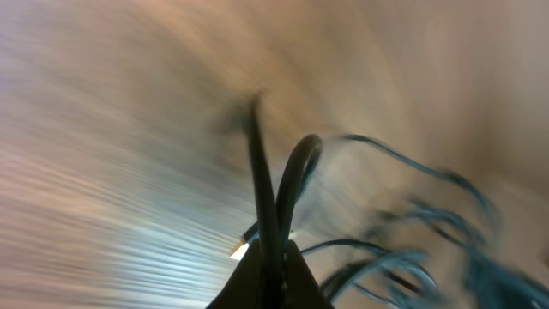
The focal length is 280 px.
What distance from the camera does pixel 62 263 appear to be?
0.22 metres

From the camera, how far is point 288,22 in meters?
0.23

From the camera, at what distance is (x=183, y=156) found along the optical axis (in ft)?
0.76

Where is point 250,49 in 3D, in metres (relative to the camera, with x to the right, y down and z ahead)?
(-0.020, -0.084, 0.220)

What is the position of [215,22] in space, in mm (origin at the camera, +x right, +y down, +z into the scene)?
(-42, -94, 197)

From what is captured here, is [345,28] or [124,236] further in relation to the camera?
[345,28]

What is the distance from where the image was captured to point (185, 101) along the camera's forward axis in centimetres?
21.2

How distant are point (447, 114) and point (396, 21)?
23.1 cm

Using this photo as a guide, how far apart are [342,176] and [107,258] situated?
0.907 ft

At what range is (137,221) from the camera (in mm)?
237

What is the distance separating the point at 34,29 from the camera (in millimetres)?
149

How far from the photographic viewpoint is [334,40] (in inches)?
10.28

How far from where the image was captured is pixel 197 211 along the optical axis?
267mm

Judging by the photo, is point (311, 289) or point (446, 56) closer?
point (311, 289)

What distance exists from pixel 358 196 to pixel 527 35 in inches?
15.03

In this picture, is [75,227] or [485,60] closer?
[75,227]

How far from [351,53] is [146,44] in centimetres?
19.1
